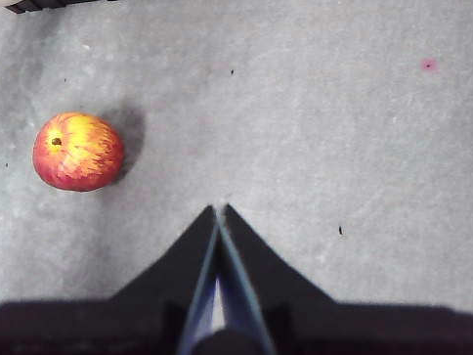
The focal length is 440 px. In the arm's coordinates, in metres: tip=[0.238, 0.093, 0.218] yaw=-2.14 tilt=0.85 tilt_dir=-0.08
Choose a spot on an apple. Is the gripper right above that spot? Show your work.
Apple: pixel (78, 152)
Going straight down, the gripper lands at: (356, 262)
Error right in the image ≈ -0.215 m
Error up in the image ≈ 0.091 m
Image right, in the arm's axes = (cos(yaw), sin(yaw)) = (cos(-2.14), sin(-2.14)) = (-0.539, -0.842)
Image up, in the arm's axes = (-sin(yaw), cos(yaw)) = (0.842, -0.539)
Move = error right * image right + error up * image up = -0.215 * (-0.539, -0.842) + 0.091 * (0.842, -0.539) = (0.193, 0.132) m
Target = tip + move = (0.238, 0.093) + (0.193, 0.132) = (0.431, 0.225) m
Distance to move = sqrt(0.193^2 + 0.132^2) = 0.234 m
Lined up (within 0.02 m)? 0.234 >= 0.02, so no
